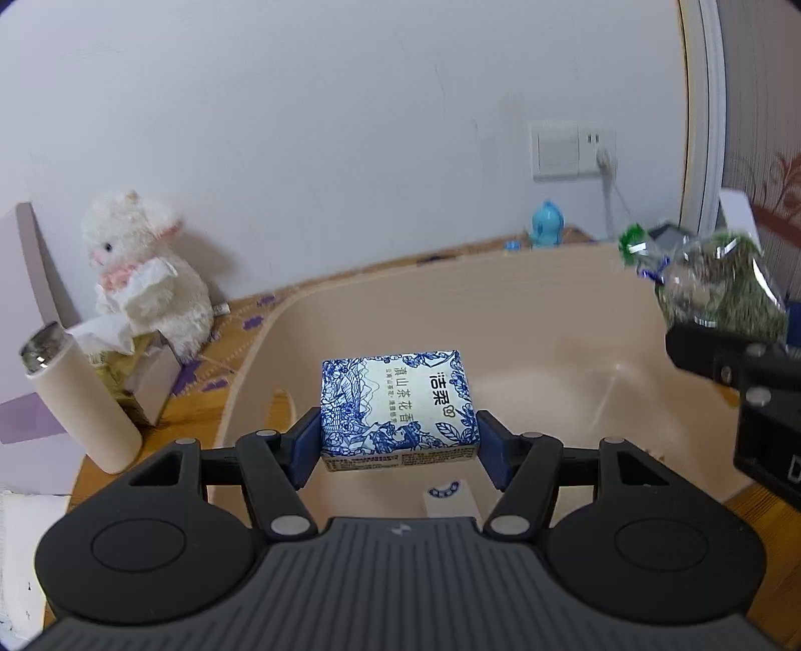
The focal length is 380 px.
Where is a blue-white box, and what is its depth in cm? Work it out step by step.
Position in the image: (390, 410)
Opposite edges: (321, 416), (471, 404)
Size in the image = sqrt((471 - 321)^2 + (416 - 404)^2) = 150 px
True size: about 6.0 cm
Depth = focal length * true size / size in the image = 380 * 6.0 / 150 = 15.2 cm
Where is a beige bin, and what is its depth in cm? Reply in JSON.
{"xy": [557, 335], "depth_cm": 29.1}
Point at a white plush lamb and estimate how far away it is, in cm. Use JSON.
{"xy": [145, 283], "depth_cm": 35.4}
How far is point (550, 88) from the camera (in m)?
0.450
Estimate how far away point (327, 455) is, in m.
0.133
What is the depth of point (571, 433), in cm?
26.0
